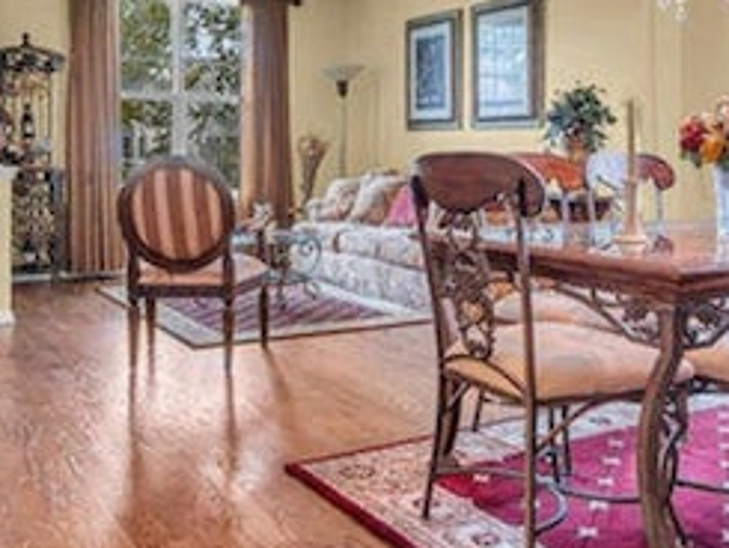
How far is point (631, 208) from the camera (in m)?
2.40
